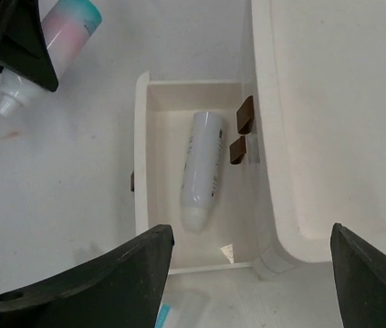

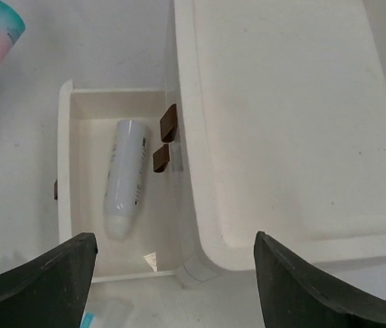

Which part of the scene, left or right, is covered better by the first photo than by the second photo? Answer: left
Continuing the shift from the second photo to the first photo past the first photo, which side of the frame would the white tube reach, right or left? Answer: right
